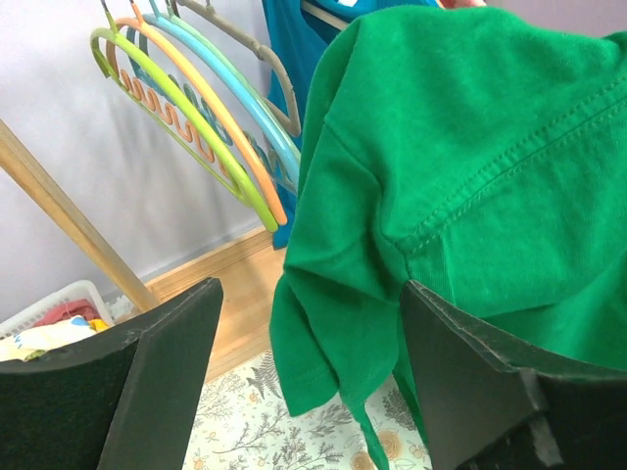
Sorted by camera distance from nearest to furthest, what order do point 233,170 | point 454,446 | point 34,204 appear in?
1. point 454,446
2. point 233,170
3. point 34,204

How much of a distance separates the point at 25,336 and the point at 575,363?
74.6 centimetres

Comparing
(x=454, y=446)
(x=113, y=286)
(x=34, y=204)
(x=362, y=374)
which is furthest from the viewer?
(x=113, y=286)

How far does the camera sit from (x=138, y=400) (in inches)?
3.24

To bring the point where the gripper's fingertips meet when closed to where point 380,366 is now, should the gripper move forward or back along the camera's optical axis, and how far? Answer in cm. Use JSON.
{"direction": "forward", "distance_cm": 5.1}

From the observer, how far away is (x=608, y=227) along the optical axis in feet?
0.47

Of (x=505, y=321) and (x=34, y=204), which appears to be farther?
(x=34, y=204)

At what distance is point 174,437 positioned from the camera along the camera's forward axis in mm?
104

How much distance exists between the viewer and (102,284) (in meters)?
0.81

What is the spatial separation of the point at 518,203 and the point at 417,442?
1.592ft

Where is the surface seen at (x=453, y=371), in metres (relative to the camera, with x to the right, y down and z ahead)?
(0.034, 0.033, 0.094)

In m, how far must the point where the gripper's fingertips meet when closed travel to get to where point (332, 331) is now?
0.04

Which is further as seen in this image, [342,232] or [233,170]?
[233,170]

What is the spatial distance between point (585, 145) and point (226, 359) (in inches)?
23.17

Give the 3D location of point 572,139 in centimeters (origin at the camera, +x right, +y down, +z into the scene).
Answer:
(9.2, -3.6, 13.5)

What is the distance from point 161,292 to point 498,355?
2.529 feet

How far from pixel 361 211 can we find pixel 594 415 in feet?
0.33

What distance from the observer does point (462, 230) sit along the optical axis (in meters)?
0.14

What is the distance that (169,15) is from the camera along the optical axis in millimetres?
372

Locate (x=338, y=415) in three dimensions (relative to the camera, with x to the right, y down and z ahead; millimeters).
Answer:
(33, 261, 563)

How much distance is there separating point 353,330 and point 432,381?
7.0 centimetres

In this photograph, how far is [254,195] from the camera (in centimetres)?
31.9

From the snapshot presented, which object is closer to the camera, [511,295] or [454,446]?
[454,446]

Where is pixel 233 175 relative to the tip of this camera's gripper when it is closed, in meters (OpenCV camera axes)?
(-0.064, -0.072, 0.165)

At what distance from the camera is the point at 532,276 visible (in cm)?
14.6

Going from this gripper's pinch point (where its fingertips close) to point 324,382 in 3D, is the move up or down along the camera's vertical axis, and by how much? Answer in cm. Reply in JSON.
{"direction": "down", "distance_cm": 5.4}

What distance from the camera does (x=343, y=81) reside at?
132 mm
